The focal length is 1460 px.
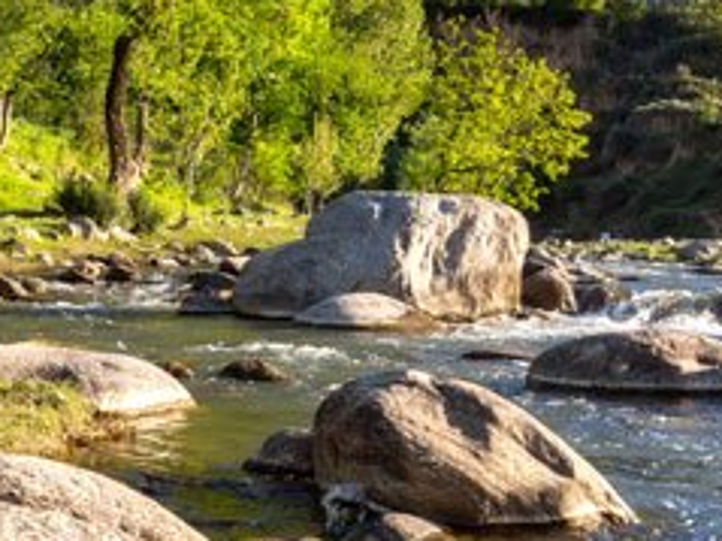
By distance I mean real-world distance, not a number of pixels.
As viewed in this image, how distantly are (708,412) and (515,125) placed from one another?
39.3 m

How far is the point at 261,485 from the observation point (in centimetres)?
1112

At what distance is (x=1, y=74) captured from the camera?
141 feet

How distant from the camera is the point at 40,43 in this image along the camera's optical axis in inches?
1679

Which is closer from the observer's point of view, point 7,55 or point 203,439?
point 203,439

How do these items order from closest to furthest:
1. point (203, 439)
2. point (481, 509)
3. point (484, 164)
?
point (481, 509)
point (203, 439)
point (484, 164)

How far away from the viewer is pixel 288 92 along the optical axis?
58.2 m

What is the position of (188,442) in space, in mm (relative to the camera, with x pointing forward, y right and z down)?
(12923, -1446, 1490)

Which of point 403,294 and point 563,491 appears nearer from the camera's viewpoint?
point 563,491

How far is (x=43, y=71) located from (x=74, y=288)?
85.8 feet

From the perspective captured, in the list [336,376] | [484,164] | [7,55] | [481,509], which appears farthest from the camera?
[484,164]

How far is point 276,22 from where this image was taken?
147ft

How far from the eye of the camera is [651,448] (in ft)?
41.9

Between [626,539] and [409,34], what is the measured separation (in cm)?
5693

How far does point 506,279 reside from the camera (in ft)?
85.2

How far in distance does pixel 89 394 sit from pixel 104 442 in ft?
3.80

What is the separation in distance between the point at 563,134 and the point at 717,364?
38264 mm

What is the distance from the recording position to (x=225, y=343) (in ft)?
67.7

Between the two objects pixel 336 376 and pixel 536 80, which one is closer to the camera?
pixel 336 376

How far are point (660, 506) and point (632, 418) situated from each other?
4049mm

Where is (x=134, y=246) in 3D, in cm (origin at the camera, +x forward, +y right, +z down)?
(3671, -529, -52)

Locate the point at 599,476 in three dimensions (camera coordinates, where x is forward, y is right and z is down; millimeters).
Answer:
(10594, 1746, 1510)

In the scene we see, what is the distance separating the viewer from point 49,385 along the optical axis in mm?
13400
